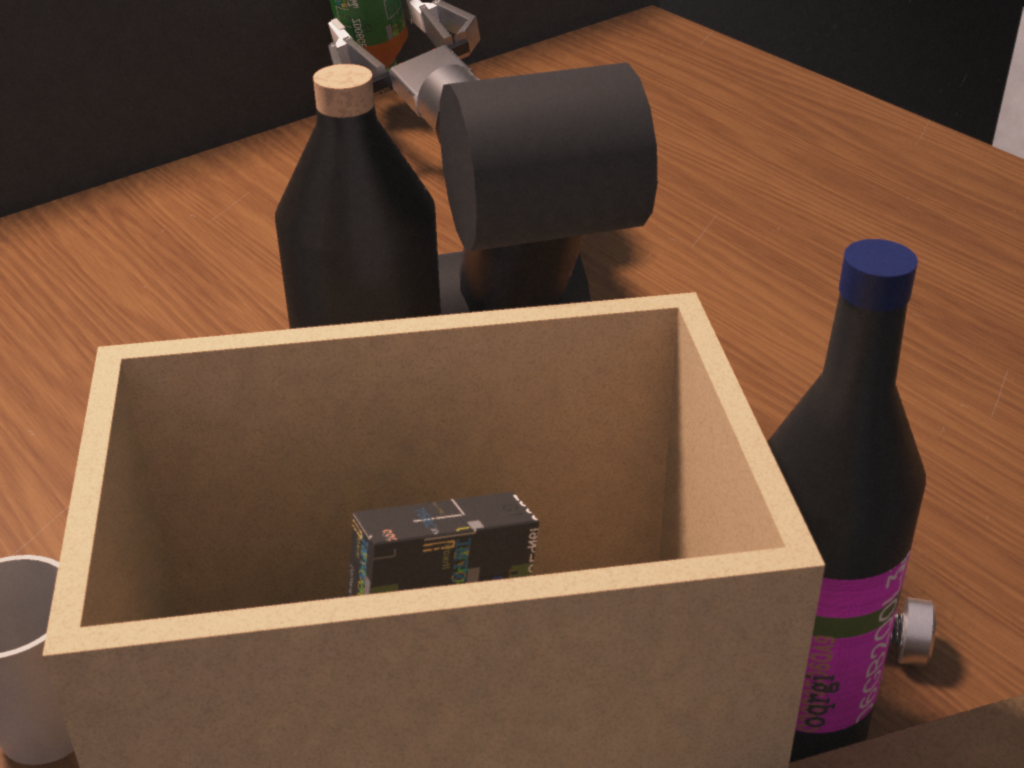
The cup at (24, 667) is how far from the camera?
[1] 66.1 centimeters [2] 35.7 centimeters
[1]
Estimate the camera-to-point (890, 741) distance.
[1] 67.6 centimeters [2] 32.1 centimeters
[1]
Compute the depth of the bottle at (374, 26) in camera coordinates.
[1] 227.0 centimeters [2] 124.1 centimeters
[2]
